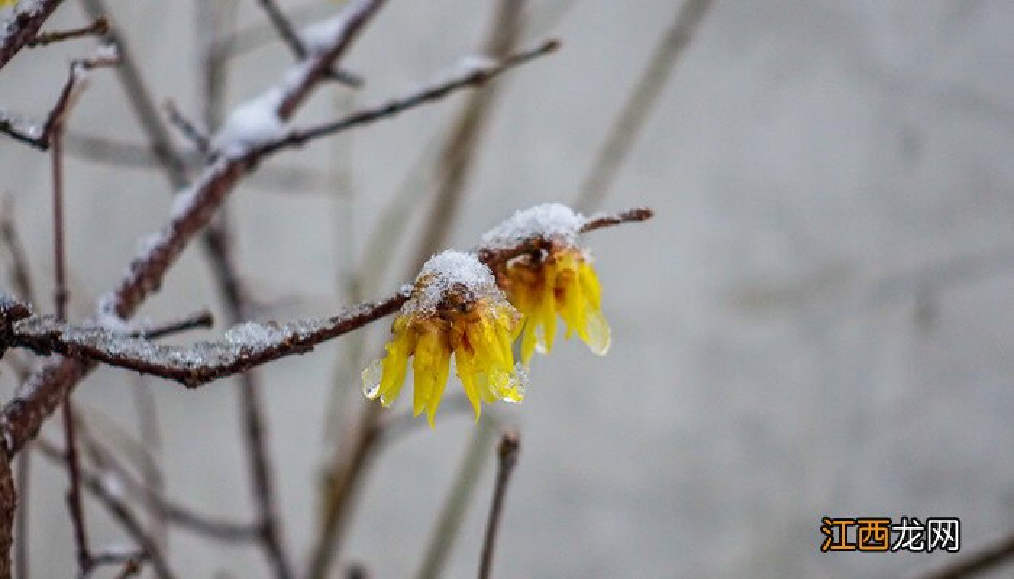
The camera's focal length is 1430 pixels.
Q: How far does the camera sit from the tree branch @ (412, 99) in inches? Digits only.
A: 10.3
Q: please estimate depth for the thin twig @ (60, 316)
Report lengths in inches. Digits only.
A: 9.2
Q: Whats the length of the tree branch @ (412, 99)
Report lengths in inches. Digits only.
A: 2.3
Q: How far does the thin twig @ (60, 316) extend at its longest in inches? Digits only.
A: 3.4
